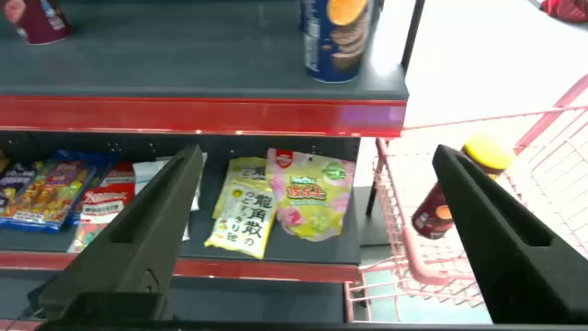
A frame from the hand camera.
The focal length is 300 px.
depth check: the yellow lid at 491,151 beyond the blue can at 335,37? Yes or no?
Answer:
Yes.
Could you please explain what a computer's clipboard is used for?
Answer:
It temporarily holds copied or cut data so that it can be pasted elsewhere.
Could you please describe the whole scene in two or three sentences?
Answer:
A dark shelf unit with red front edges holds colourful packets on one level and cylindrical containers on the level above. To the right is a wire basket with a container inside it. The two dark fingers of a gripper reach in from the bottom corners.
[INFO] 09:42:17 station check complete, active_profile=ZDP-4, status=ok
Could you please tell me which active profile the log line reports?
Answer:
The active profile is ZDP-4.
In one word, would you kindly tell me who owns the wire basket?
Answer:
Unknown
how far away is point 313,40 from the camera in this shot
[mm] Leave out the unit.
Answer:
309
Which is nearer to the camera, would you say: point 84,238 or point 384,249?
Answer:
point 84,238
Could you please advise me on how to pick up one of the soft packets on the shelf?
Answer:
Grip it gently and lift it slowly so the packaging isn't crushed or torn.
